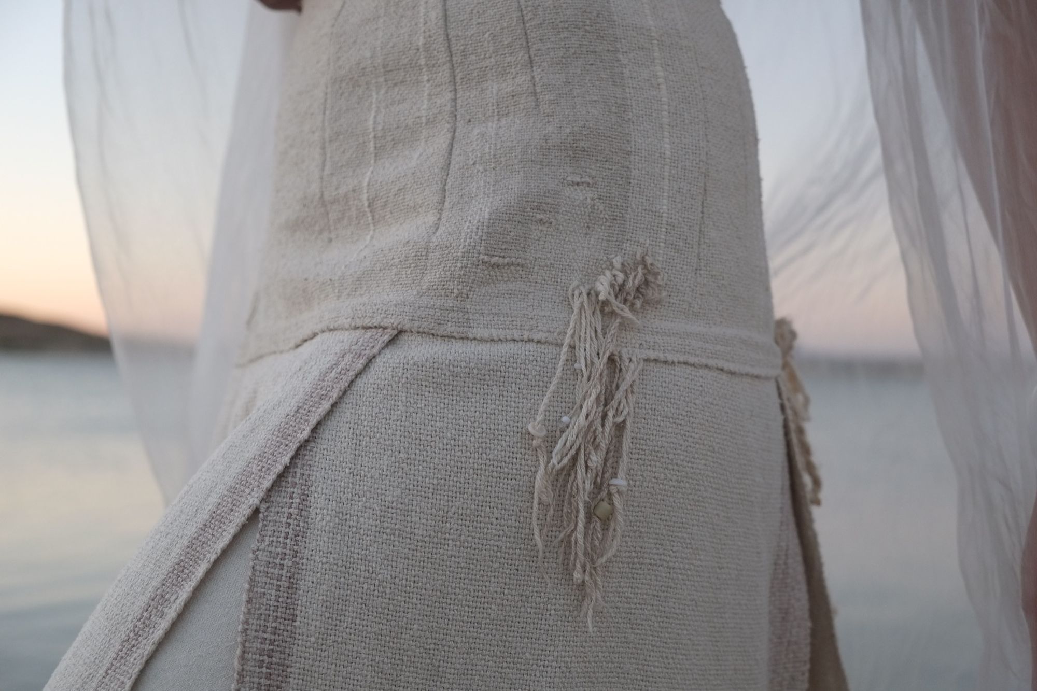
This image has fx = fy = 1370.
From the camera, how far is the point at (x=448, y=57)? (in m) 0.944 m, roughly.
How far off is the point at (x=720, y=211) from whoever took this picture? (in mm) Around 951 mm.
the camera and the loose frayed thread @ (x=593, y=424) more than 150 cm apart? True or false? False
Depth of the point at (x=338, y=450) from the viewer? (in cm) The camera is 83.6 cm from the point at (x=338, y=450).
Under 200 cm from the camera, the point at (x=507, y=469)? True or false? True
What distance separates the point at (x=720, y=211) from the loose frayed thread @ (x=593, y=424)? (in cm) Just about 19.4 cm.
